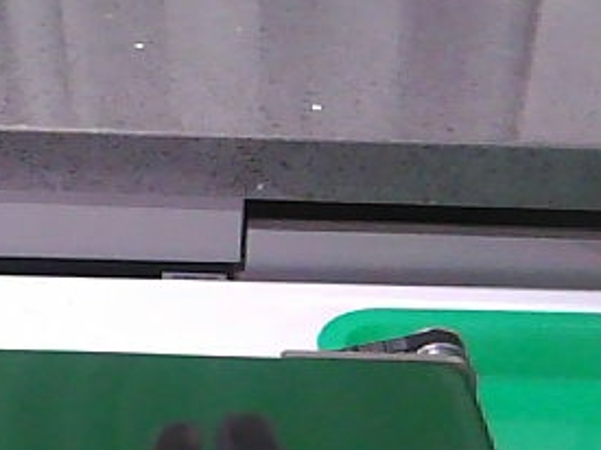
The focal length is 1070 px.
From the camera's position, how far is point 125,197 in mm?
609

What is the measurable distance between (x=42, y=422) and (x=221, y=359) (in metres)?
0.080

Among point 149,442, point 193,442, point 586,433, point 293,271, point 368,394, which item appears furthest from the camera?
point 293,271

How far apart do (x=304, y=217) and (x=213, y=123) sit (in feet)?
0.257

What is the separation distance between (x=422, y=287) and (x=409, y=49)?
19.7 centimetres

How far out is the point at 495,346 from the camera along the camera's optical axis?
1.817ft

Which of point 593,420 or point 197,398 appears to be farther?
point 593,420

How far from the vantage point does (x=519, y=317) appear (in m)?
0.562

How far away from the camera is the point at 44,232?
621mm

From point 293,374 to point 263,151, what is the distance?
195mm

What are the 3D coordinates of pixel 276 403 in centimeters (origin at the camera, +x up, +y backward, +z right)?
(-6.8, -41.5, -0.9)

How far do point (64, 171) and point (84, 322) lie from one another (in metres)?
0.085

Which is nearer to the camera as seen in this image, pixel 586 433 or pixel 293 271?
pixel 586 433

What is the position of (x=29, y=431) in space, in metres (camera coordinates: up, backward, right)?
(-0.076, -0.388, -0.099)

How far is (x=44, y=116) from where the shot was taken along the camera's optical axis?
1.974 ft

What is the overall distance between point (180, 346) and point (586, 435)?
206 mm

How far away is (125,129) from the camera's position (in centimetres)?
59.3

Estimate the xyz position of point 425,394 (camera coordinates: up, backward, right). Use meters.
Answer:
(-0.066, -0.427, 0.048)

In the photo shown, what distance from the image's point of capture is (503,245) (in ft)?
2.126

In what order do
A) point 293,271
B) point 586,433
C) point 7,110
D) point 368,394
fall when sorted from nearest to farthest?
1. point 368,394
2. point 586,433
3. point 7,110
4. point 293,271

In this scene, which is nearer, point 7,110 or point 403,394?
point 403,394

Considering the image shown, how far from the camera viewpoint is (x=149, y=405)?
1.341ft

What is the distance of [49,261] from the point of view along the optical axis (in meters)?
0.633
